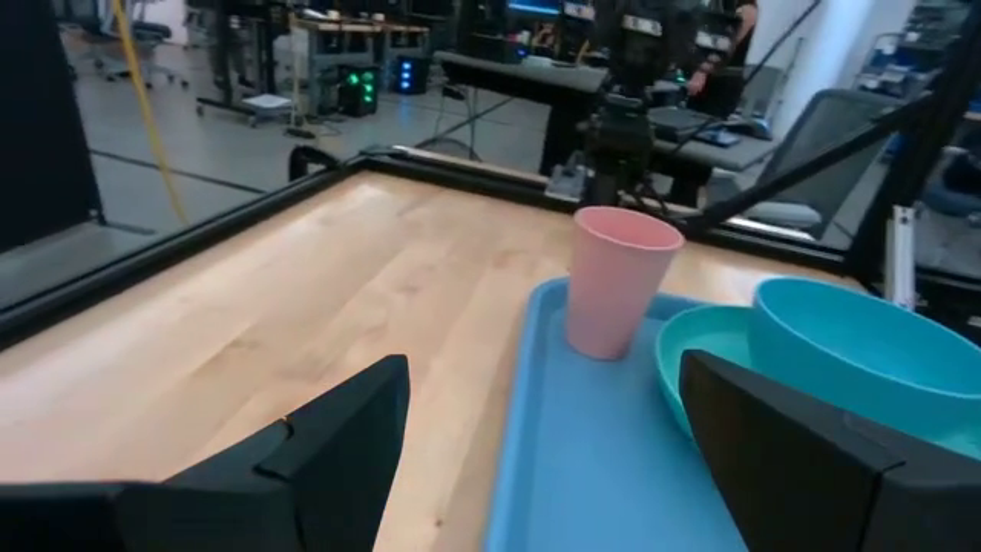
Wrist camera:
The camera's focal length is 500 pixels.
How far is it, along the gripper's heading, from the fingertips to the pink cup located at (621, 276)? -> It's 25.8 centimeters.
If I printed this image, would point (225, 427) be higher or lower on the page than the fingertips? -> In the image, point (225, 427) appears lower than the fingertips.
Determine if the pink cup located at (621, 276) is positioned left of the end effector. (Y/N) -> N
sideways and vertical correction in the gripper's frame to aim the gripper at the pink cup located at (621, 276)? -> It's 8.5 centimeters to the right and 6.9 centimeters down.
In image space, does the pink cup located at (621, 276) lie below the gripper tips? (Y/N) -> N.
